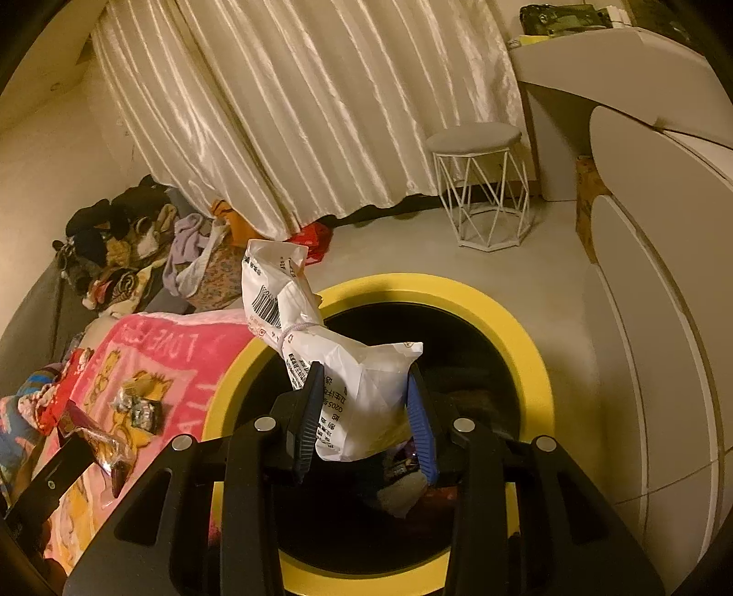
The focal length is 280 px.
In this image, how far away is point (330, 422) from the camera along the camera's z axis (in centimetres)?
11.6

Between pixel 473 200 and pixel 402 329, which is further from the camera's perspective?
pixel 473 200

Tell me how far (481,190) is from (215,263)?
1390 millimetres

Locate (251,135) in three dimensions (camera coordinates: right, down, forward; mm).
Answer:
(-570, -830, 1152)

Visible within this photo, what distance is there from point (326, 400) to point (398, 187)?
1.299 m

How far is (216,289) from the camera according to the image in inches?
55.25

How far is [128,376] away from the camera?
378 mm

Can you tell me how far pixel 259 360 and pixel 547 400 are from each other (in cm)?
24.7

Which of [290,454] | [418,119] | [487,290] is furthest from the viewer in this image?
[418,119]

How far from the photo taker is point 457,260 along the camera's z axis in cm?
105.8

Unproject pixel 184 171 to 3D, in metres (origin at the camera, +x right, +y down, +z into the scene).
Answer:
(-1.180, -0.849, 1.422)

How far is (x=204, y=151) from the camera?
1159 millimetres

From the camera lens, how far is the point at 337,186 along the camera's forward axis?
132.9 cm

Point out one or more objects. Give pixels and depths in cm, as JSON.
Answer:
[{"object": "yellow-rimmed bin", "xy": [532, 367], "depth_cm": 15.2}, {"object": "tied white bag", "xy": [353, 381], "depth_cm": 11.0}]

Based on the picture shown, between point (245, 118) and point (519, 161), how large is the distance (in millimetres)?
1268

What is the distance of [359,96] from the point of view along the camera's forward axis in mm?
962

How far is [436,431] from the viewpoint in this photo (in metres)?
0.074

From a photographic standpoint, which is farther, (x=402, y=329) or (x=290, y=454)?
(x=402, y=329)
